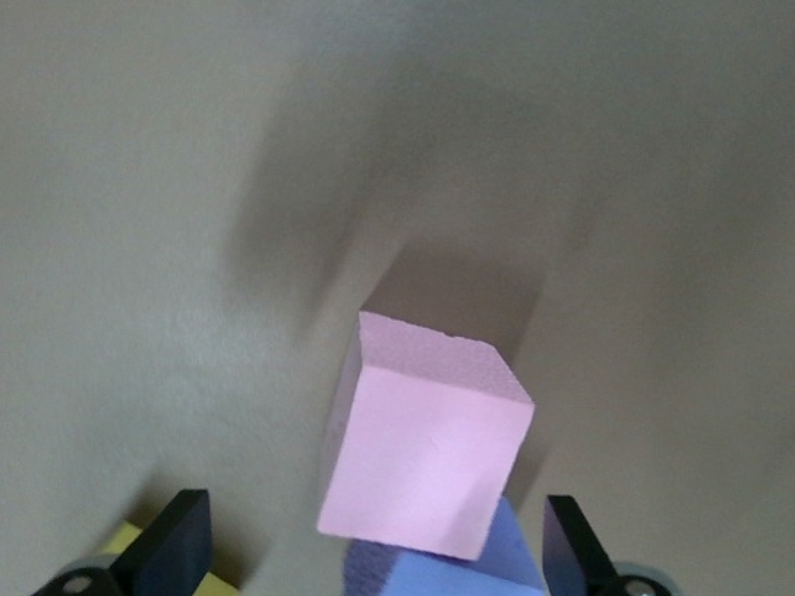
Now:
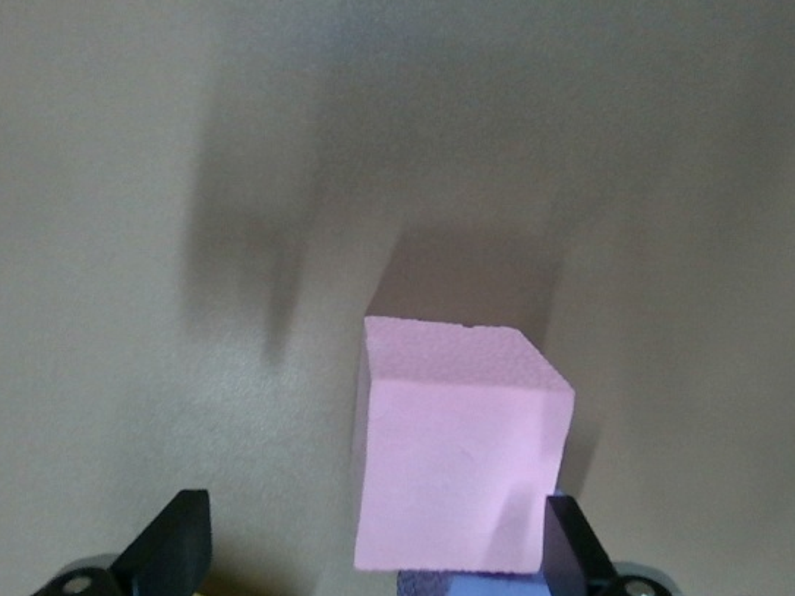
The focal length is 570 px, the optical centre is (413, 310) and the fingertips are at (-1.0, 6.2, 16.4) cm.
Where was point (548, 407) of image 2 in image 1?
[510, 416]
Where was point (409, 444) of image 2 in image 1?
[385, 427]
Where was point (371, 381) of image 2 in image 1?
[361, 366]
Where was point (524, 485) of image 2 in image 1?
[481, 480]
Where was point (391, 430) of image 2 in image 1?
[371, 412]
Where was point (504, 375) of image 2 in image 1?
[476, 382]
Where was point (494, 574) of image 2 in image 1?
[439, 557]
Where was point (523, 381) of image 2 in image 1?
[492, 389]
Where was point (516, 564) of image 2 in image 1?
[461, 550]
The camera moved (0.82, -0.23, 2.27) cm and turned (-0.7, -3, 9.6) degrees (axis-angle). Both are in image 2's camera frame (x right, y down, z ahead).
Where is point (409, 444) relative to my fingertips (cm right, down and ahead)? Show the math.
In image 1: (385, 427)
Lens distortion: small
Without the rotation = (385, 427) rotated by (0.7, 3, -9.6) degrees = (434, 420)
Disparity in x = 434 − 409 = 25 px
Pixels from centre = 434 − 413 = 21 px
Depth = (focal length × move right − pixels from centre × move ahead) / disparity = (570 × 0.82 − 21 × 2.27) / 25 = (467.4 − 47.67) / 25 = 419.73 / 25 = 16.8 cm
Right of the camera = (x − centre x) × depth / focal length = (409 − 413) × 16.8 / 570 = -0.1 cm
Down from the camera = (y − centre y) × depth / focal length = (444 − 310) × 16.8 / 570 = 3.9 cm
From the fingertips = (right, down, depth) − fingertips = (-0.1, 3.9, 16.8) − (-1.0, 6.2, 16.4) = (0.9, -2.3, 0.4) cm
Would closing now pinch that exact spot? no
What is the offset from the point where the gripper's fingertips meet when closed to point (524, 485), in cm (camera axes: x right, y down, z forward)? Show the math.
In image 1: (481, 480)
Lens distortion: small
Without the rotation = (481, 480) rotated by (0.7, 3, -9.6) degrees = (538, 458)
Disparity in y = 458 − 485 = -27 px
Pixels from centre = 458 − 310 = 148 px
Depth = (focal length × move down − pixels from centre × move ahead) / disparity = (570 × (-0.23) − 148 × 2.27) / (-27) = (-131.1 − 335.96) / (-27) = -467.06 / (-27) = 17.3 cm
Right of the camera = (x − centre x) × depth / focal length = (524 − 413) × 17.3 / 570 = 3.4 cm
Down from the camera = (y − centre y) × depth / focal length = (485 − 310) × 17.3 / 570 = 5.3 cm
From the fingertips = (right, down, depth) − fingertips = (3.4, 5.3, 17.3) − (-1.0, 6.2, 16.4) = (4.4, -0.9, 0.9) cm
Would closing now pinch that exact spot? maybe
